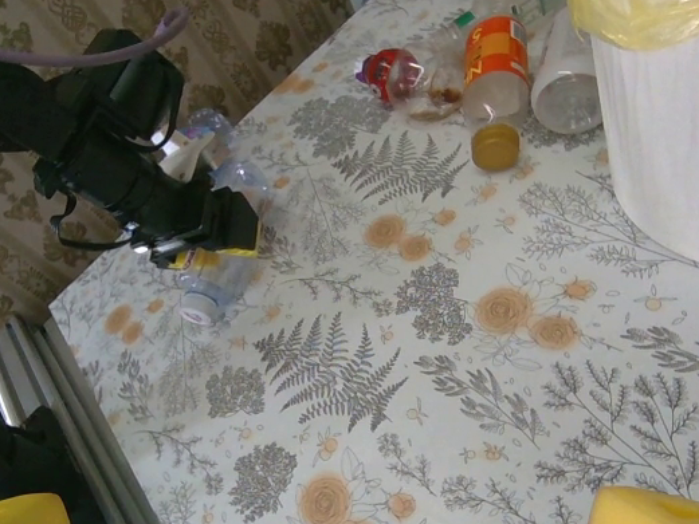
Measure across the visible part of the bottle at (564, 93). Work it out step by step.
Physical span ≈ 9.8 cm
Endpoints: (554, 23), (570, 133)
Span in pixels = √((570 - 554)² + (133 - 23)²) = 111 px
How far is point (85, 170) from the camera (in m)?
0.389
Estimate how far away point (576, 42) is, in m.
0.418
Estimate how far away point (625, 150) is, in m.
0.330
